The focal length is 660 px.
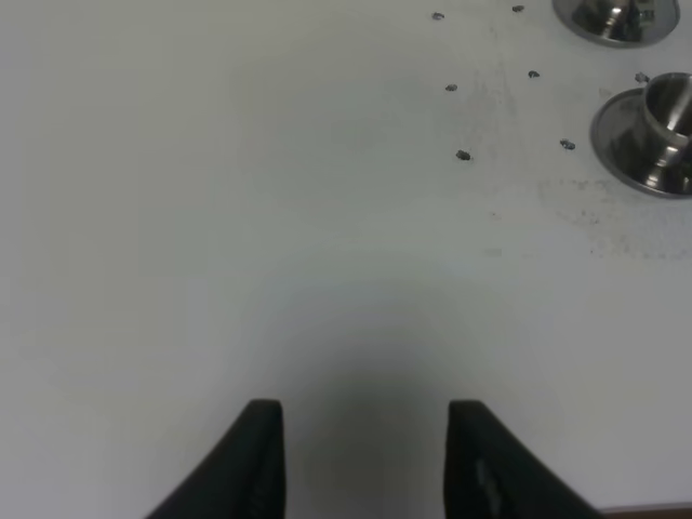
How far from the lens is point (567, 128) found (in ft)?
1.49

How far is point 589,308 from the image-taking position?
14.95 inches

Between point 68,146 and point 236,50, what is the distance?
13.9cm

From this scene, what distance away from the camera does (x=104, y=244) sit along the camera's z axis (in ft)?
1.29

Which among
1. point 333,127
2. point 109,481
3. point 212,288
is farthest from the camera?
point 333,127

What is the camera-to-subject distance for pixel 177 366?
0.35 metres

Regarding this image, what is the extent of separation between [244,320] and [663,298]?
241mm

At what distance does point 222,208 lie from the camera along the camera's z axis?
1.349ft

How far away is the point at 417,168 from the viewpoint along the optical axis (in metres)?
0.43

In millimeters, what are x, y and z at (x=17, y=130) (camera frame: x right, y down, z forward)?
(-217, -84, 440)

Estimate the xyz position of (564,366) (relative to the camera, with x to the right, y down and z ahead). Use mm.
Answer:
(120, 60, 361)

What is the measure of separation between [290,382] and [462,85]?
25.2 cm

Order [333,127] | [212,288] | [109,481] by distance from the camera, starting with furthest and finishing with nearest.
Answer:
1. [333,127]
2. [212,288]
3. [109,481]

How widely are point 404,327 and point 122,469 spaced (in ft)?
0.54

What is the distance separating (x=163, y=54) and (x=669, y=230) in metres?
0.36

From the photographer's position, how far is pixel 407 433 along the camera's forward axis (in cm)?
33.9

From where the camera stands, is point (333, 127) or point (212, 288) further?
point (333, 127)

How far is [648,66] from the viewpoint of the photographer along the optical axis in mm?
490

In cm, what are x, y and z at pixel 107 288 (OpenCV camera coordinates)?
(-13.6, 1.8, 37.9)

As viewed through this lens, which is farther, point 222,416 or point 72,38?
point 72,38

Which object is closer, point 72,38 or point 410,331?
point 410,331

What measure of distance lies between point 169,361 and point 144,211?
103 millimetres

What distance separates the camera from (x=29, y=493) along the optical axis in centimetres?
31.9
